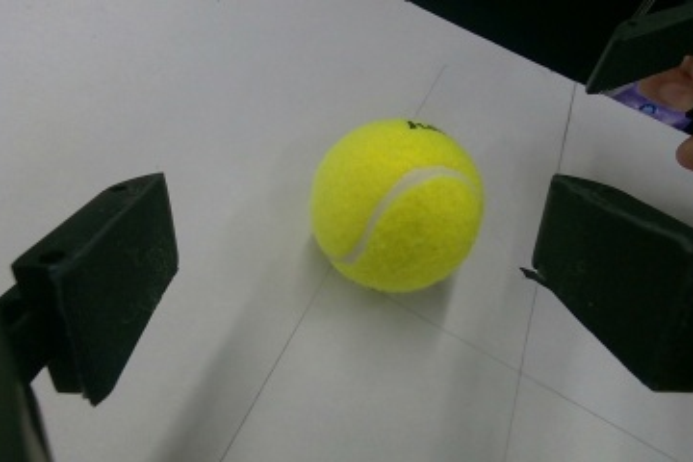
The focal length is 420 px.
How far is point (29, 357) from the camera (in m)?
0.06
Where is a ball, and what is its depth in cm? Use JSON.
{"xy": [397, 205], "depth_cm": 13.4}
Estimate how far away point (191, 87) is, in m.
0.22
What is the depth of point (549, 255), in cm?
9.2
